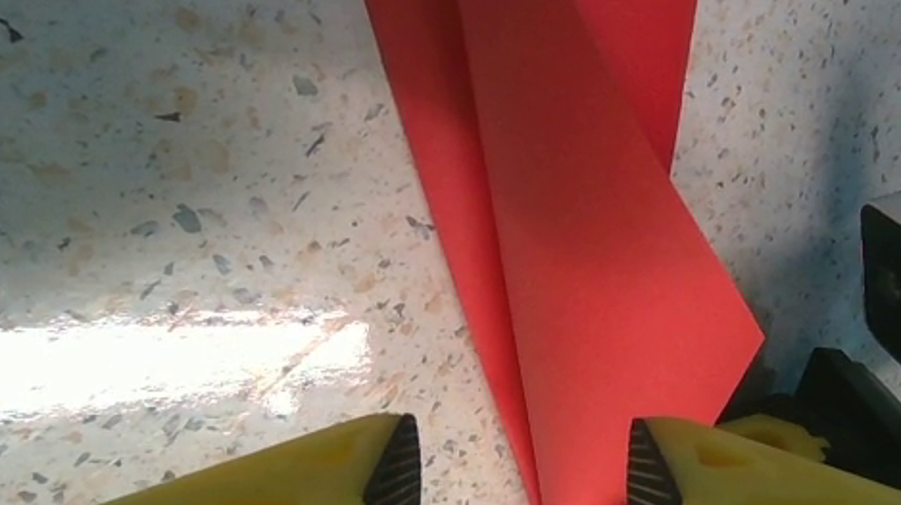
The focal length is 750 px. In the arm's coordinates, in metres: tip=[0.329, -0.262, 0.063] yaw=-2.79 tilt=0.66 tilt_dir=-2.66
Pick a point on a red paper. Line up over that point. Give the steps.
Red paper: pixel (536, 68)
Spot straight below the gripper: (347, 283)
Error right in the picture ≈ 0.031 m
Error up in the picture ≈ 0.036 m
Picture right, in the arm's axes = (cos(yaw), sin(yaw)) = (cos(-2.79), sin(-2.79)) = (-0.939, -0.344)
Picture up, in the arm's axes = (-sin(yaw), cos(yaw)) = (0.344, -0.939)
Move = error right × picture right + error up × picture up = 0.031 × (-0.939, -0.344) + 0.036 × (0.344, -0.939) = (-0.017, -0.044) m
New position = tip + move = (0.329, -0.262) + (-0.017, -0.044) = (0.312, -0.306) m
Distance to move = √((-0.017)² + (-0.044)²) = 0.047 m
Lined up to begin with (within 0.02 m)? 0.047 ≥ 0.02, so no
